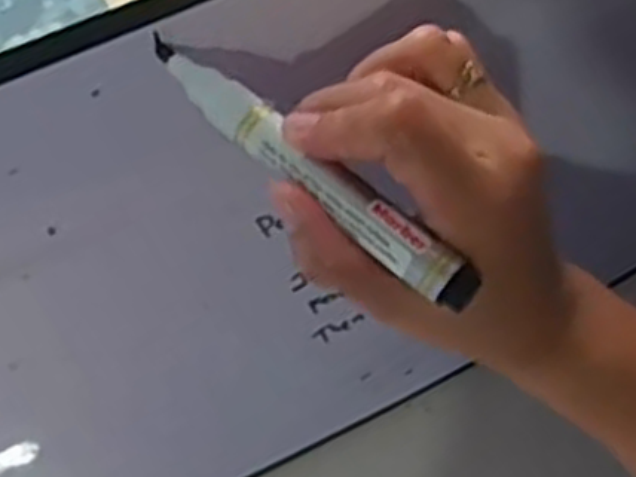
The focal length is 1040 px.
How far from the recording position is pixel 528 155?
12.58 inches

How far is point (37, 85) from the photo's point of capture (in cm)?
34.4

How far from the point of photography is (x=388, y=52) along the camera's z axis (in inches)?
12.99

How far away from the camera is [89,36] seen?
1.168ft

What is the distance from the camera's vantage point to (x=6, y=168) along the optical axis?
1.176ft

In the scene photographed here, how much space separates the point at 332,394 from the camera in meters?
0.528
